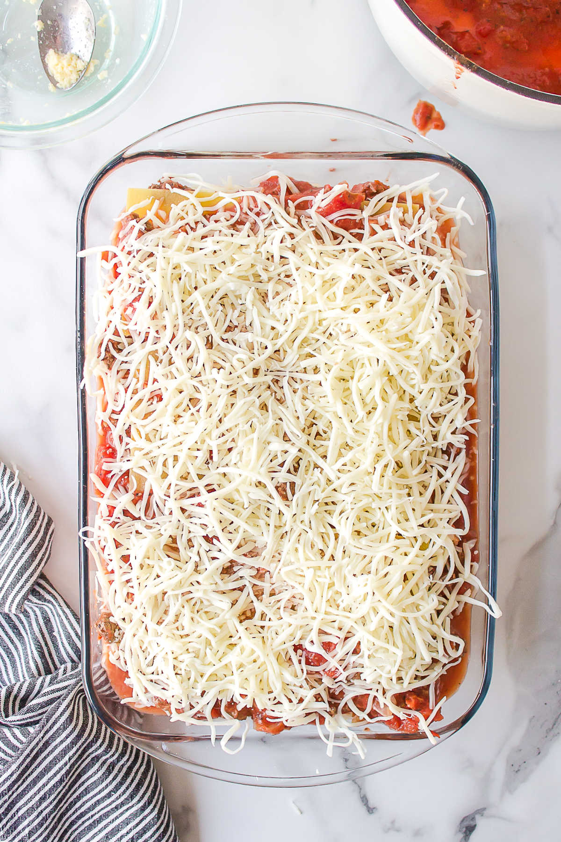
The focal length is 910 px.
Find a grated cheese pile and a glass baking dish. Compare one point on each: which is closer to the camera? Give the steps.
Grated cheese pile: at (284, 451), depth ~ 48.2 cm
Glass baking dish: at (319, 163), depth ~ 53.3 cm
Depths: 48.2 < 53.3
Answer: grated cheese pile
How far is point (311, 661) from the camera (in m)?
0.491
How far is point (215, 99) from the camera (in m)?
0.557
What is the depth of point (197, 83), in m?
0.558
